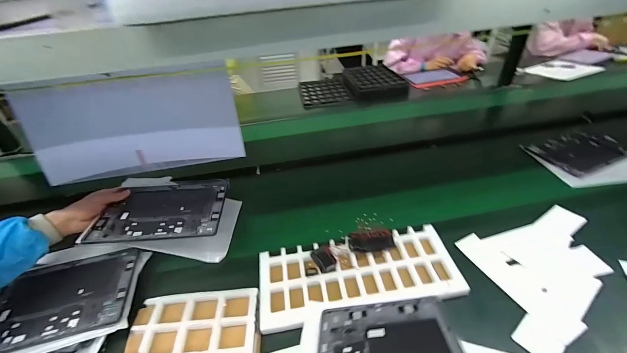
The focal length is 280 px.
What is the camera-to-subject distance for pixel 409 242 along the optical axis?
583mm

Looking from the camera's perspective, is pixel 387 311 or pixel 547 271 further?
pixel 547 271

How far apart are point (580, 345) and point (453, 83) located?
1.08m

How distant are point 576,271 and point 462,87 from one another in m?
0.94

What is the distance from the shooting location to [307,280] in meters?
0.53

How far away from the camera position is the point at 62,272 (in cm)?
57.3

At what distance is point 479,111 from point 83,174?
58.77 inches

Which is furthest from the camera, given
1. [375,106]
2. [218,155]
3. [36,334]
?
[375,106]

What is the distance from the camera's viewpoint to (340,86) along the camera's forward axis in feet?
4.37

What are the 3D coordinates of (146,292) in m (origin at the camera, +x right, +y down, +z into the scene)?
(-0.324, 0.223, 0.535)

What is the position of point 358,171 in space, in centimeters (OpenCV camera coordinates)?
(12.8, -1.3, 78.1)

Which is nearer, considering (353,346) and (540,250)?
(353,346)

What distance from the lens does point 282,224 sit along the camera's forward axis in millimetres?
782

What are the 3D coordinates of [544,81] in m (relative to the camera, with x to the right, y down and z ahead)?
(1.206, -0.497, 1.445)

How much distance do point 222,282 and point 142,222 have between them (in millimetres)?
209

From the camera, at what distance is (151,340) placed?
1.512ft

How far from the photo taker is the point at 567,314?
0.46 metres

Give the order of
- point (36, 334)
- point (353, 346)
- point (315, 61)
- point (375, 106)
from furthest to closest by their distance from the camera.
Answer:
point (315, 61) > point (375, 106) > point (36, 334) > point (353, 346)

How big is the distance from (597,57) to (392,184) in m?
1.39

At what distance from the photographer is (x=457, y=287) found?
489mm

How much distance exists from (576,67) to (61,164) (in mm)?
2006

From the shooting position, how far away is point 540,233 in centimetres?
59.5

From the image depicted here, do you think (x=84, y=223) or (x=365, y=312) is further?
(x=84, y=223)
